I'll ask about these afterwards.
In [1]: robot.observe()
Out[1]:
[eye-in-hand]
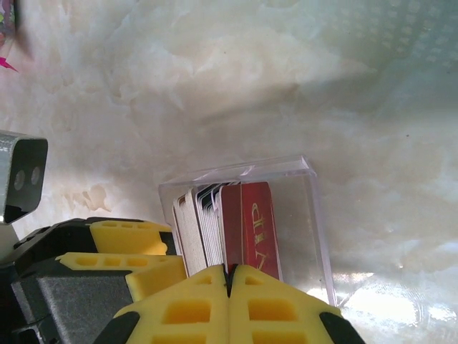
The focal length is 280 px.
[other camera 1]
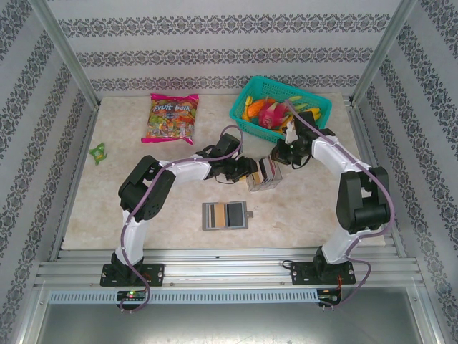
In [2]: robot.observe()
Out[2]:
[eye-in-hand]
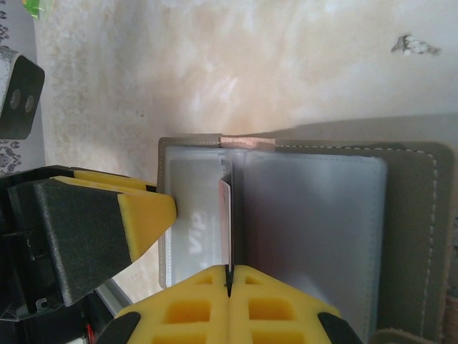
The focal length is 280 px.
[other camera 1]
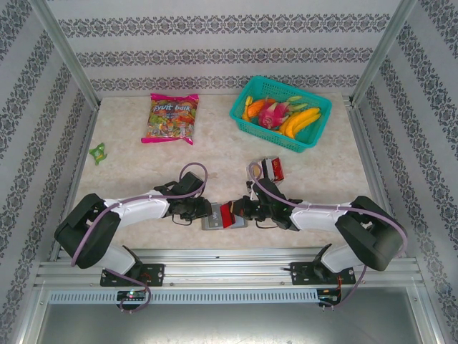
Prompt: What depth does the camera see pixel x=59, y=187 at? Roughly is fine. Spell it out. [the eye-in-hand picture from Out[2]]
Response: Thirteen centimetres

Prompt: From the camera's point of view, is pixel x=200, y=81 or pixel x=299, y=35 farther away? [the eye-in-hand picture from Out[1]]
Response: Pixel x=200, y=81

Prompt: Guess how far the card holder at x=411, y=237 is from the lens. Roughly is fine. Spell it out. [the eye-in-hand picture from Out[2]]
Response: Eight centimetres

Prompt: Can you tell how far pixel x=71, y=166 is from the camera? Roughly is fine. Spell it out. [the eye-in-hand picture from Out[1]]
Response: Thirty centimetres

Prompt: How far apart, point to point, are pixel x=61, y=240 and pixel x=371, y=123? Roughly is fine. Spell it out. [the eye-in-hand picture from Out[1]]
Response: Twenty centimetres

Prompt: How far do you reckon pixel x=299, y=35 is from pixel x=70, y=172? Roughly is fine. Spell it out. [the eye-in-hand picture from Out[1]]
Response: Twenty-six centimetres

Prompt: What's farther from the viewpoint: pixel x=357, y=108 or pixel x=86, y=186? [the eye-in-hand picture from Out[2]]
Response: Pixel x=86, y=186

